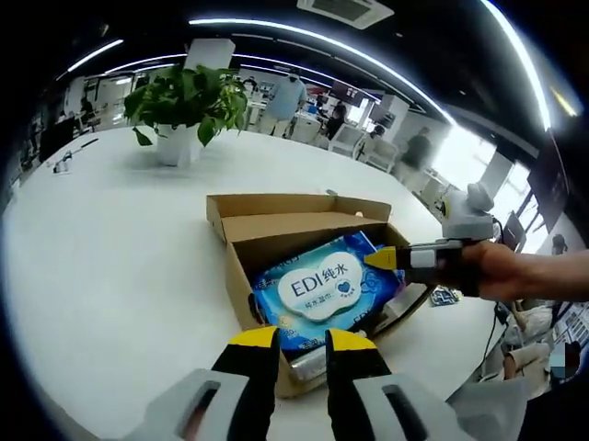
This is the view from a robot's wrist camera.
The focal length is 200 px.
the box located at (276, 241) observed depth:
22cm
est. distance the spot at (422, 191) to the potted plant located at (184, 101):
477cm
camera-to-spot at (382, 220) distance:
36cm
nearer to lens (the spot at (422, 191) / the potted plant located at (184, 101)):
the potted plant located at (184, 101)
true distance the box located at (276, 241) to the spot at (382, 141):
325cm
measured depth of the spot at (461, 244):
17cm
